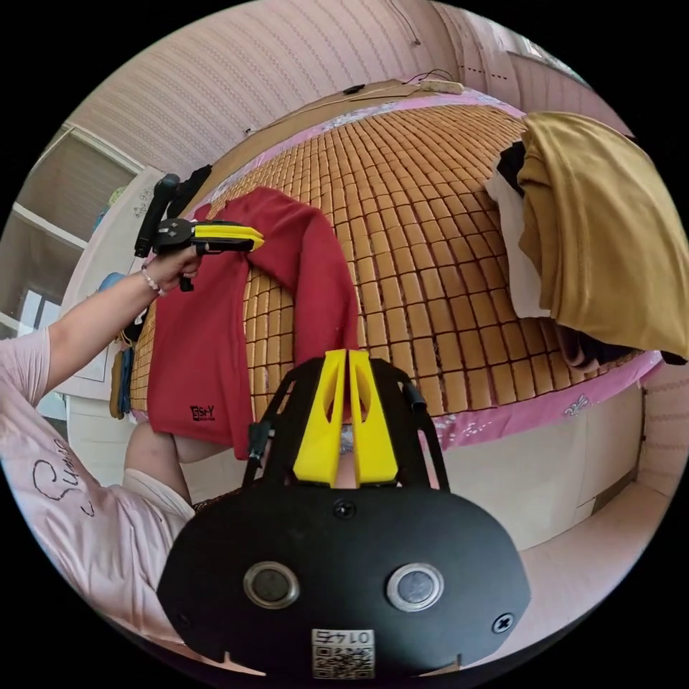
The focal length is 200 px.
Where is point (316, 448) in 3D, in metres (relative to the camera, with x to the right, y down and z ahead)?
(-0.010, 0.034, 0.066)

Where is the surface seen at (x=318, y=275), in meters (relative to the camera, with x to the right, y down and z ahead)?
(-0.036, -0.099, 0.251)

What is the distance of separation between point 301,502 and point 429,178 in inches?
17.49

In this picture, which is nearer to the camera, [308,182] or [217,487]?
[308,182]

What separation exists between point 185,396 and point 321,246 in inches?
16.26

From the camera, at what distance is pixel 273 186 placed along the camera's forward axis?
1.450 feet

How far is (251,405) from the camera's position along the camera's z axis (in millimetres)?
294

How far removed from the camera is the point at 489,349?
0.615 feet

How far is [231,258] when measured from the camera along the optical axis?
388mm

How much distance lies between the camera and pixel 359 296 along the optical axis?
26.3cm

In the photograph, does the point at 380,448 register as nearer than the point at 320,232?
Yes

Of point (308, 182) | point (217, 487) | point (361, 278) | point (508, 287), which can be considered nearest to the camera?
point (508, 287)

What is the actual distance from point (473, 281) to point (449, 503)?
0.242 metres

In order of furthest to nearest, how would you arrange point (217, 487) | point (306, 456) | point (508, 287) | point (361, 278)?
point (217, 487) → point (361, 278) → point (508, 287) → point (306, 456)

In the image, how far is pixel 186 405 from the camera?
34.8 centimetres

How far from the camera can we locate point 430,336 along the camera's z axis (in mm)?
217

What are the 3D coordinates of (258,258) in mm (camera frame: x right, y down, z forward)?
(-162, -173, 332)

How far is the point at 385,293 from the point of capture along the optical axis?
249 millimetres

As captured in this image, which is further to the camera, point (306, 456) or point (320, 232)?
point (320, 232)

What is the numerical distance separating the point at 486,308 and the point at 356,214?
25.6 centimetres

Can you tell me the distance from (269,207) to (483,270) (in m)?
0.451

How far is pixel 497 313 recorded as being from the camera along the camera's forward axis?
0.188 m

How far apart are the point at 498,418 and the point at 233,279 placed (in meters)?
0.499
